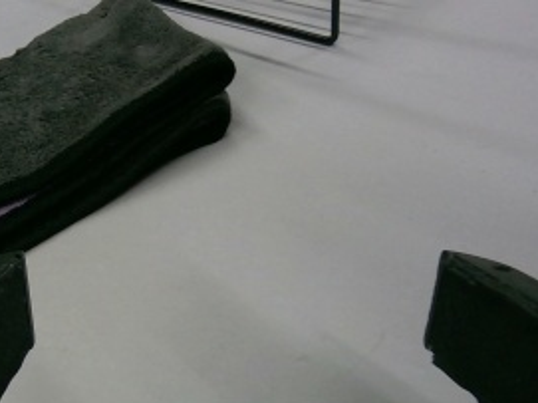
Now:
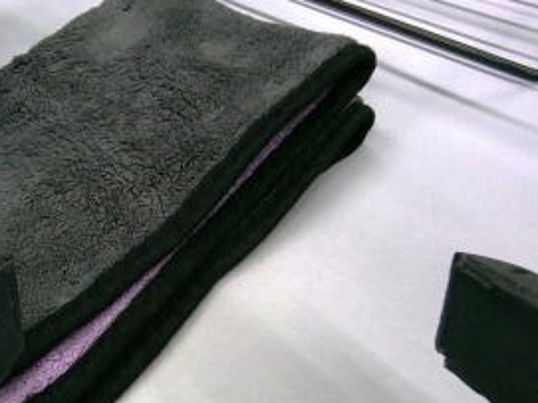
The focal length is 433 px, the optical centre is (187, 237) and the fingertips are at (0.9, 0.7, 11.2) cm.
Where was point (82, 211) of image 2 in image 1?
out of view
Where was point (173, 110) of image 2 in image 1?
[85, 92]
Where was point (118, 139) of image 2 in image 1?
[40, 109]
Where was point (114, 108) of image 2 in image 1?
[50, 85]
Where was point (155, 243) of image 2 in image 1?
[21, 183]
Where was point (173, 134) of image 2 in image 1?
[75, 110]
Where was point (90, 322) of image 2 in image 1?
out of view
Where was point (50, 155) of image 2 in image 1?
out of view
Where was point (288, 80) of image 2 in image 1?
[162, 77]
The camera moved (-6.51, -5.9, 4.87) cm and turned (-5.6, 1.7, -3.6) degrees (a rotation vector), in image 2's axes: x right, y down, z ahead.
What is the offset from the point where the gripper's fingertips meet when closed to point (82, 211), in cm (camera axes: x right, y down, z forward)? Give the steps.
Same point in image 1: out of view, so can't triangulate
Estimated depth ≈ 15.0 cm
Right of the camera = (x − centre x) × depth / focal length = (82 − 187) × 15.0 / 433 = -3.6 cm
Down from the camera = (y − centre y) × depth / focal length = (211 − 237) × 15.0 / 433 = -0.9 cm
From the fingertips = (right, down, depth) − fingertips = (-3.6, -0.9, 15.0) − (0.9, 0.7, 11.2) = (-4.5, -1.6, 3.8) cm
Would the fingertips close on that exact spot? no
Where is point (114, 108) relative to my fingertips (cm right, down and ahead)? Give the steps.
Same point in image 1: (50, 85)
Lens distortion: small
With the camera's turn undone = (50, 85) rotated by (5.6, -1.7, 3.6) degrees = (41, 25)
Shift in y = 25 − 108 = -83 px
Pixels from centre = 25 − 237 = -212 px
Depth = (focal length × move down − pixels from centre × move ahead) / shift = (433 × (-5.9) − (-212) × 4.87) / (-83) = (-2554.7 − (-1032.44)) / (-83) = -1522.26 / (-83) = 18.3 cm
Right of the camera = (x − centre x) × depth / focal length = (114 − 187) × 18.3 / 433 = -3.1 cm
Down from the camera = (y − centre y) × depth / focal length = (108 − 237) × 18.3 / 433 = -5.5 cm
From the fingertips = (right, down, depth) − fingertips = (-3.1, -5.5, 18.3) − (0.9, 0.7, 11.2) = (-4.0, -6.2, 7.1) cm
Would the fingertips close on that exact spot? no
